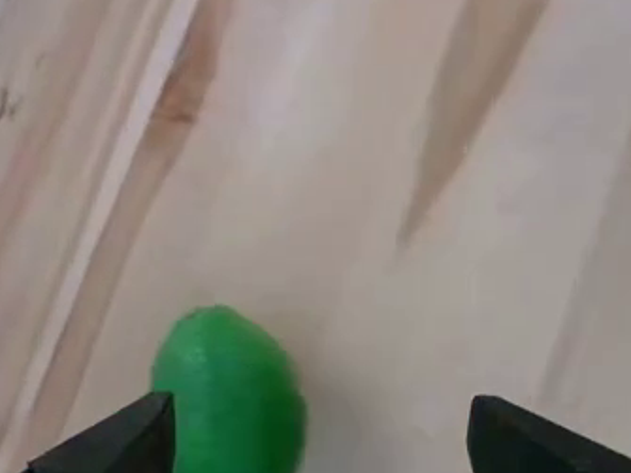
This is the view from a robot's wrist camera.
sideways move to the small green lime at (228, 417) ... left by 0.024 m
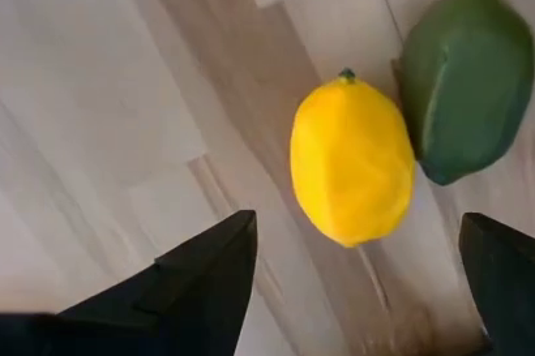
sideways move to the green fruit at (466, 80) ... right by 0.038 m
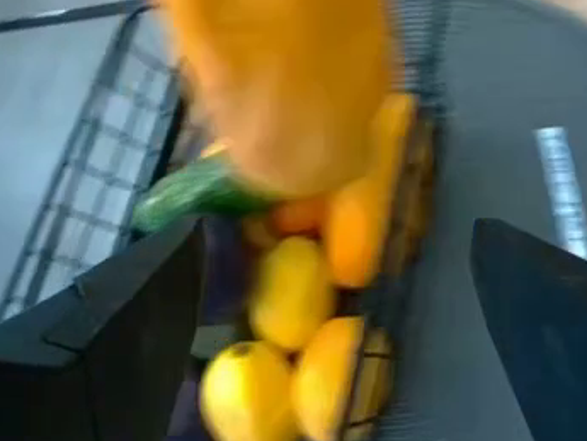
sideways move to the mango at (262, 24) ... left by 0.020 m
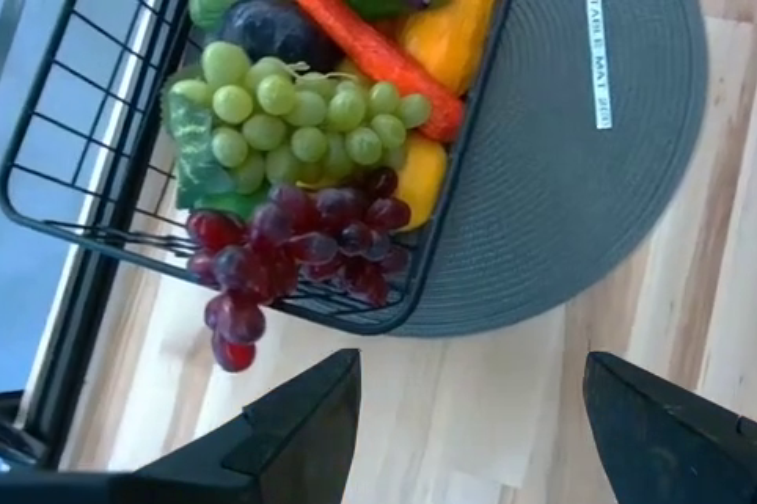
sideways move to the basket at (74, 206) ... left by 0.292 m
